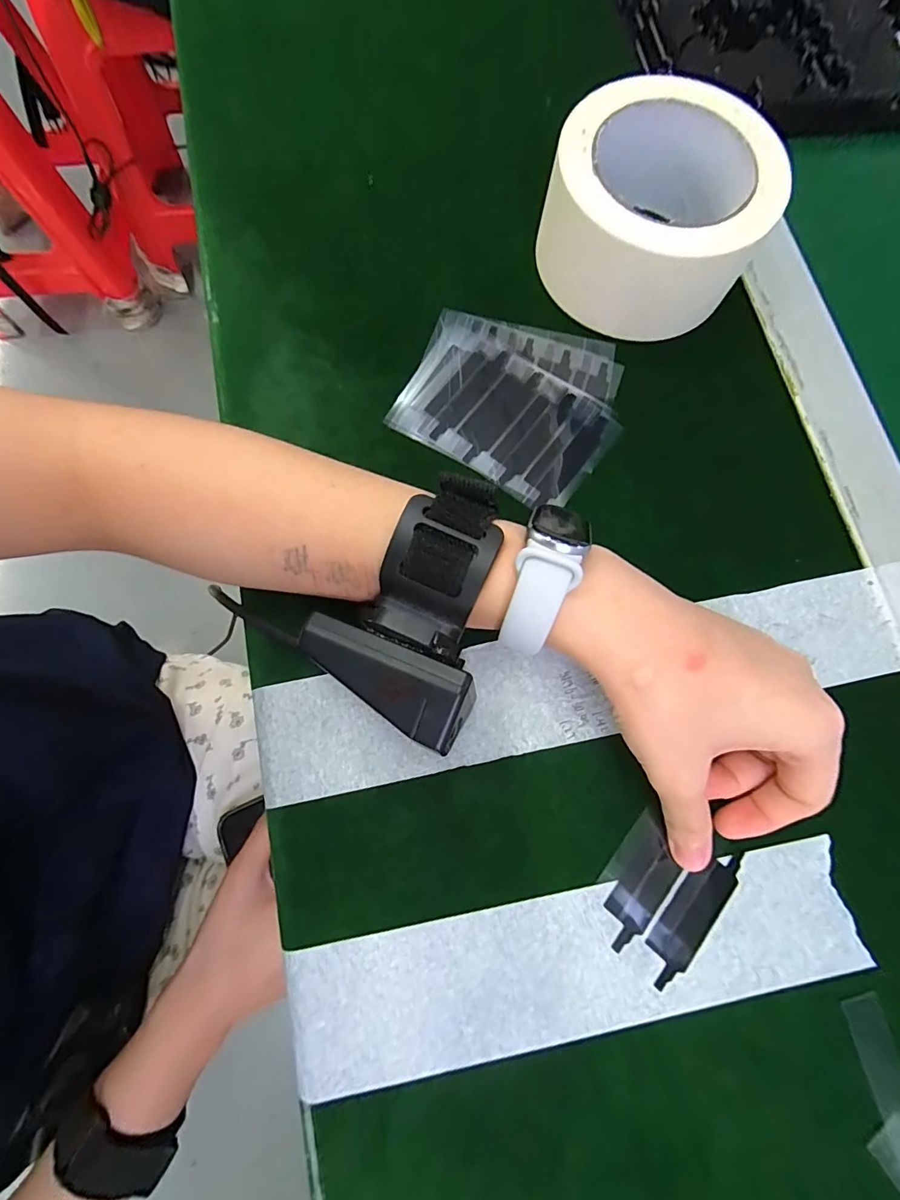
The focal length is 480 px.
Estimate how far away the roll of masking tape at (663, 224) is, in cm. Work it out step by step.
Edge pixels: (659, 75), (659, 342)
Physical size ≈ 14.3 cm
Size in pixels = 342 - 75 = 267 px
Distance from the camera = focal length * physical size / size in pixels = 480 * 14.3 / 267 = 25.7 cm
